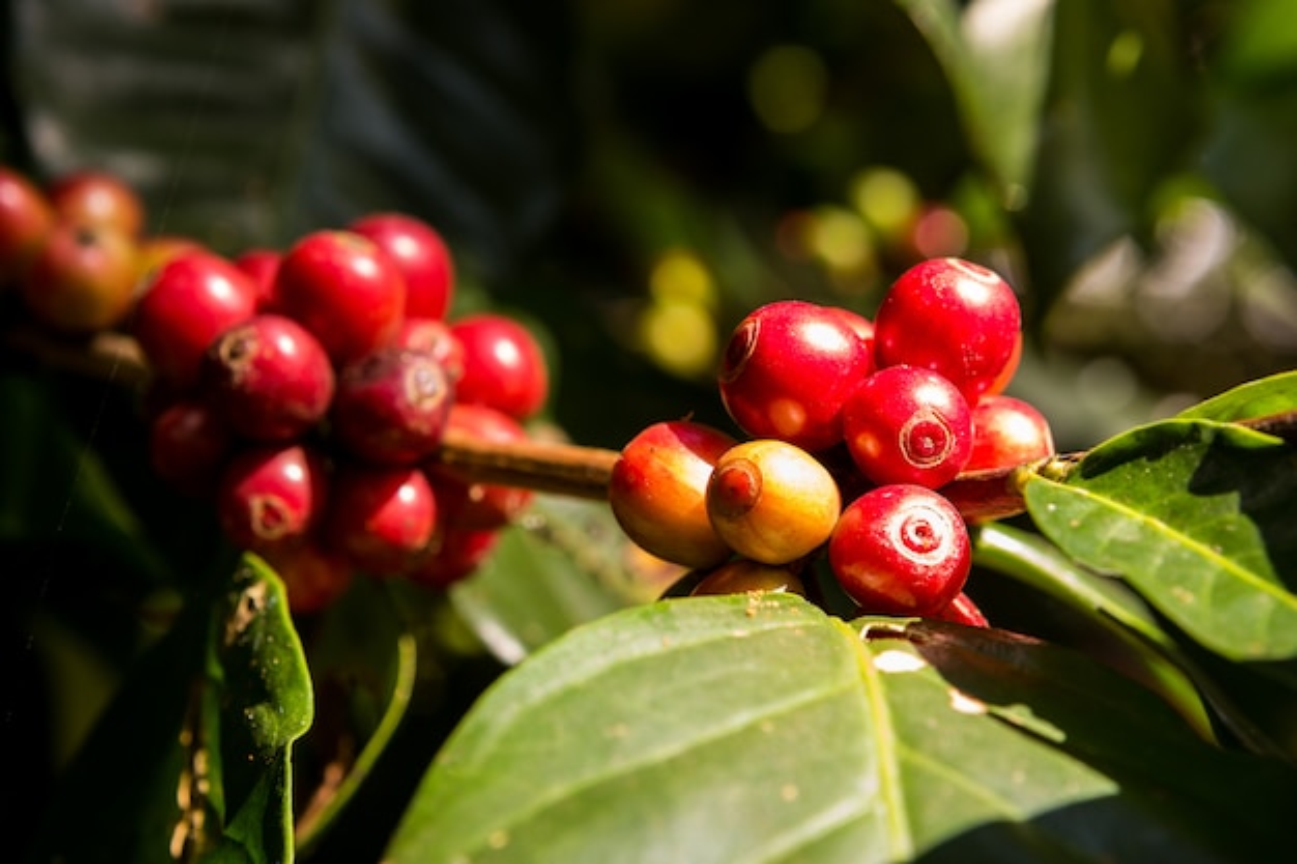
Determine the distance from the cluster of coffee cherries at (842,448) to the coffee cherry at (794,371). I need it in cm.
About 1.3 cm apart.
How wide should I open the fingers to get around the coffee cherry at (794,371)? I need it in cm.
Close to 1.4 cm.
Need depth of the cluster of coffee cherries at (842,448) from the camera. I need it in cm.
It's 19.6 cm away.
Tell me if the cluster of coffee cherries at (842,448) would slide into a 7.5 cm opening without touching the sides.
yes
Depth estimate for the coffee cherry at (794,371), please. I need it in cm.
It's 18.6 cm away.
